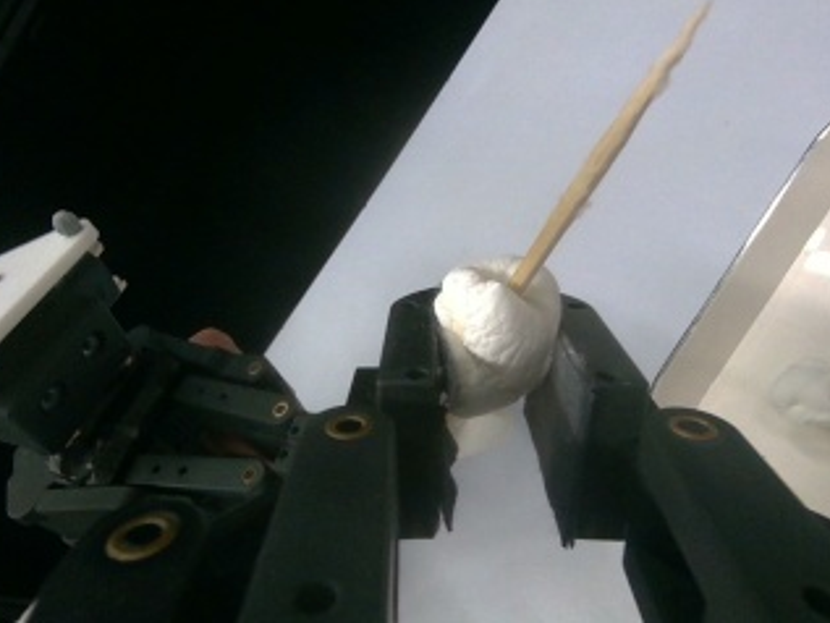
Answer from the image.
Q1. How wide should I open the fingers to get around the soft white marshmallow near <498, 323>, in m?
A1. roughly 0.018 meters

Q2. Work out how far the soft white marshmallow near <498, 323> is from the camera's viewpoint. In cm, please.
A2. roughly 8.8 centimeters

